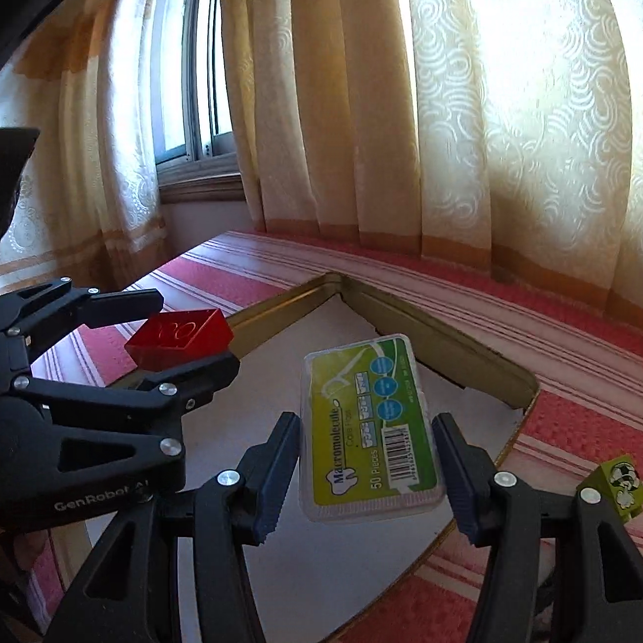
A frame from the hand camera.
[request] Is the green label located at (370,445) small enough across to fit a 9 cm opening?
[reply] Yes.
